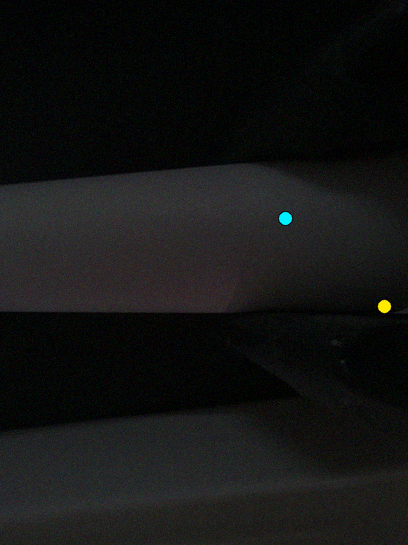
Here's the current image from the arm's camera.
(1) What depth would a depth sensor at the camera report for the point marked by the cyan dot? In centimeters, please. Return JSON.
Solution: {"answer_cm": 6.6}
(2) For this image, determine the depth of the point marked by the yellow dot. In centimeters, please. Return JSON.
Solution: {"answer_cm": 7.2}
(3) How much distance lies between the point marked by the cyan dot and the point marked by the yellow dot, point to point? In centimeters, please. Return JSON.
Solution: {"answer_cm": 2.9}
